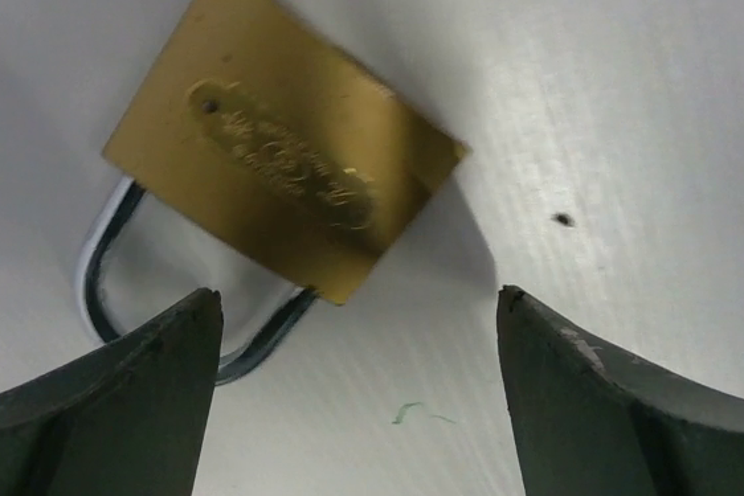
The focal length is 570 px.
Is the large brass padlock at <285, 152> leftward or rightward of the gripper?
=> left
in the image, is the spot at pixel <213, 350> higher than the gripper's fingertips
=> no
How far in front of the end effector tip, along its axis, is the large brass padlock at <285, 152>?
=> 0.7 in
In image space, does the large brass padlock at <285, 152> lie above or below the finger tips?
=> above
